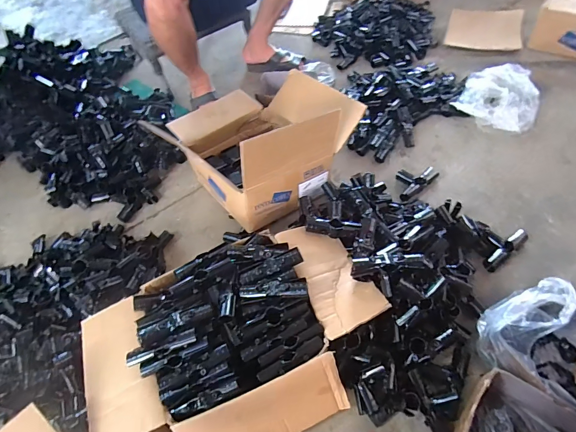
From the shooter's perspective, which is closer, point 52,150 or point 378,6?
point 52,150

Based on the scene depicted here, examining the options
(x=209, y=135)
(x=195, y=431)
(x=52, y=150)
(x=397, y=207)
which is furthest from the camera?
(x=52, y=150)

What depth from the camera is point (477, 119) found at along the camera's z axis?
3.731 feet

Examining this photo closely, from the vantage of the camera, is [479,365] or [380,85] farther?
[380,85]

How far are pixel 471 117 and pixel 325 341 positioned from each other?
90.4 cm

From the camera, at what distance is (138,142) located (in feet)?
3.701

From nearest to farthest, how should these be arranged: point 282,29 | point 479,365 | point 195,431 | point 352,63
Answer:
point 195,431, point 479,365, point 352,63, point 282,29

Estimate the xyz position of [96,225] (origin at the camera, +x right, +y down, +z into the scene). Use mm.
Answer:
(-531, 27, 978)

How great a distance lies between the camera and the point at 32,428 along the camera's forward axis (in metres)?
0.566

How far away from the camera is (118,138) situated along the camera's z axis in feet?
3.749

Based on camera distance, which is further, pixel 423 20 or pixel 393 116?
pixel 423 20

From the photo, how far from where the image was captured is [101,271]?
861 millimetres

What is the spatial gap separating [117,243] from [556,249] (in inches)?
43.99

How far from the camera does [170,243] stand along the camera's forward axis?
97.5 centimetres

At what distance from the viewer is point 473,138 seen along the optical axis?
1136 millimetres

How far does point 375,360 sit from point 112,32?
6.527 ft

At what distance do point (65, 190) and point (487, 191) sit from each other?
123.6cm

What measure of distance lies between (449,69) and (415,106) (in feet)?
0.989

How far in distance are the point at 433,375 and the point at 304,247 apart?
358mm

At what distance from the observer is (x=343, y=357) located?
2.153 feet

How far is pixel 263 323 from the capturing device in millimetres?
648

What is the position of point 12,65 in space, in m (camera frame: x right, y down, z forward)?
(-0.993, -0.542, 1.285)

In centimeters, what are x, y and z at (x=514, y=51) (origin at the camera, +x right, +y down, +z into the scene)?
(88.4, -64.1, 140.5)
